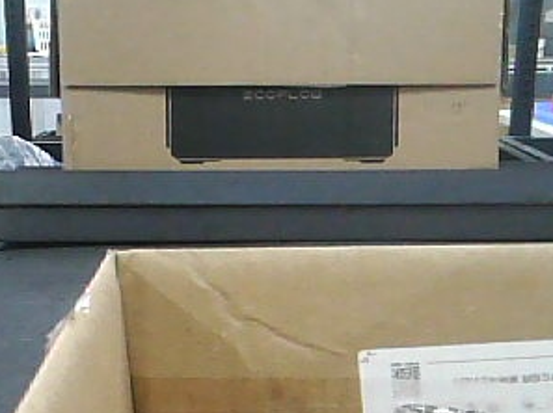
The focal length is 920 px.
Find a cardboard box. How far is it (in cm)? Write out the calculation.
Location: (274, 62)
Edges: (60, 65), (500, 62)
Size in pixels = sqrt((500 - 60)^2 + (65 - 62)^2) = 440 px
True size ≈ 46.8 cm
Depth = focal length * true size / size in pixels = 920 * 46.8 / 440 = 97.9 cm
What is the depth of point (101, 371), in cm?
30.3
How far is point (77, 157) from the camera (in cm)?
98.7
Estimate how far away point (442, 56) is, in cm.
97.6
